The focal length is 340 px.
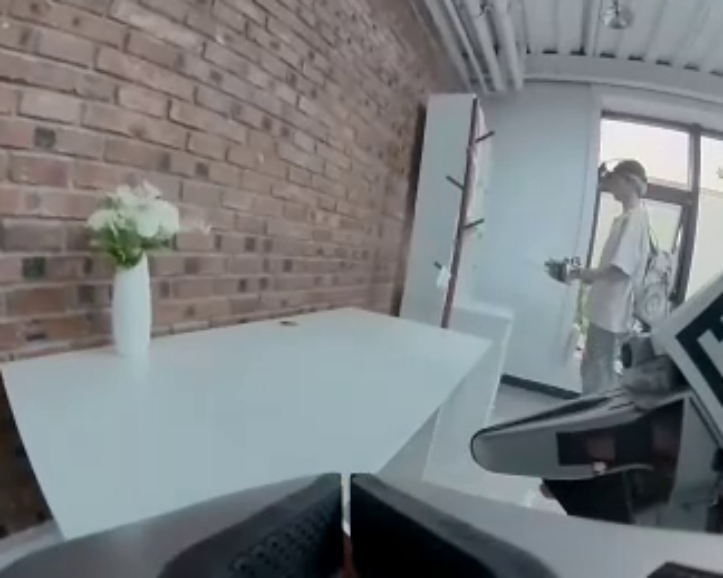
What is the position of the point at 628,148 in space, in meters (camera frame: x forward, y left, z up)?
(2.646, -2.525, 1.363)

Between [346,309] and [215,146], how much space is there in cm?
84.8

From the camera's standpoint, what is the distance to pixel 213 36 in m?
0.69

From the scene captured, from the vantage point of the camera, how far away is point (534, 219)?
9.000ft

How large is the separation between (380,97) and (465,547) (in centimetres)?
169.2

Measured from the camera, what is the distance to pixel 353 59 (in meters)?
1.22

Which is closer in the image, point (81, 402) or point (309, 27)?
point (81, 402)

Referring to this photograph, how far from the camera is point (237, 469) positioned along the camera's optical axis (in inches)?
13.38

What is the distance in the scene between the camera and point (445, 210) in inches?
70.98

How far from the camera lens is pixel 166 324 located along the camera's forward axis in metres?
0.74

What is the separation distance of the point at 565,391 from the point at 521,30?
310.0cm

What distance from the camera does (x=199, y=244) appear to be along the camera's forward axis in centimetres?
79.5

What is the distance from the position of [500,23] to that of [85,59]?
2.27m

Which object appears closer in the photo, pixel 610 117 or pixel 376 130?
pixel 376 130

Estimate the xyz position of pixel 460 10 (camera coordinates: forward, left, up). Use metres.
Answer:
(1.760, -0.628, 1.751)

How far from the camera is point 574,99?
2557 millimetres

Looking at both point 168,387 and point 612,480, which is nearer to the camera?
point 612,480
